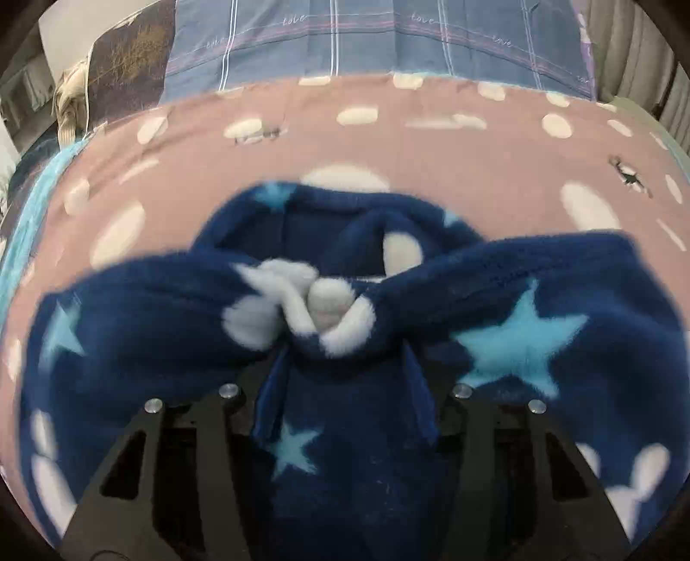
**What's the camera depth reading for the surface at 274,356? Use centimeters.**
9.1 cm

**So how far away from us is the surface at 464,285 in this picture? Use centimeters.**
9.4 cm

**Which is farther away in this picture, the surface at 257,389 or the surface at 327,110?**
the surface at 327,110

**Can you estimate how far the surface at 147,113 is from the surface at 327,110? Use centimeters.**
41.2 cm

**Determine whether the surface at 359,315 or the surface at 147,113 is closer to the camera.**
the surface at 359,315

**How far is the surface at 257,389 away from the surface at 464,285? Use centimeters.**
8.1 cm

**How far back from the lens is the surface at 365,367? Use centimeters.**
9.8 cm

